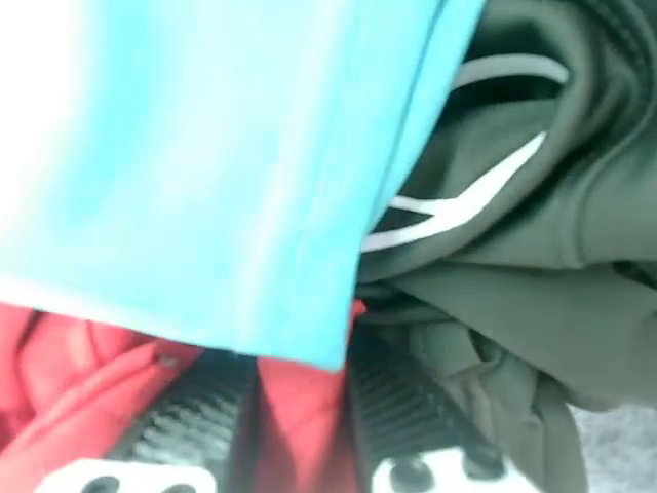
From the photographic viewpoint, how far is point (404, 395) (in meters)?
0.10

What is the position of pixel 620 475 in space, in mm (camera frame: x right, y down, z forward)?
(114, 88, 175)

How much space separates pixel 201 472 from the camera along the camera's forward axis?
7.6 centimetres

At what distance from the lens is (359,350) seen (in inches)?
4.45

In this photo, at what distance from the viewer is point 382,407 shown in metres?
0.09

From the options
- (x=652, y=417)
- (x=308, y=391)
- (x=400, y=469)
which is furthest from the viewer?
(x=652, y=417)

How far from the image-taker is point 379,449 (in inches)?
3.25

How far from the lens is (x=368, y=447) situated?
0.274ft

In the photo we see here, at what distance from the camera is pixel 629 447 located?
0.17 metres

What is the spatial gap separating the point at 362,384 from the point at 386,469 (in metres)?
0.03

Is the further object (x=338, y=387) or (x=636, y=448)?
(x=636, y=448)

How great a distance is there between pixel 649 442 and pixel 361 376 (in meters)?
0.14

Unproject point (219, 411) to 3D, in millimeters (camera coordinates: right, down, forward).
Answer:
(-19, 32, 90)

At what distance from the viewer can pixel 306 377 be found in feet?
0.35

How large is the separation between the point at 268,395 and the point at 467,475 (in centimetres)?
4.6

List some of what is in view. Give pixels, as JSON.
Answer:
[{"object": "teal shirt", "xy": [237, 175]}, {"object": "dark shirt", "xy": [513, 258]}]

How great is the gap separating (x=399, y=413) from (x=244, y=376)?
3.4cm
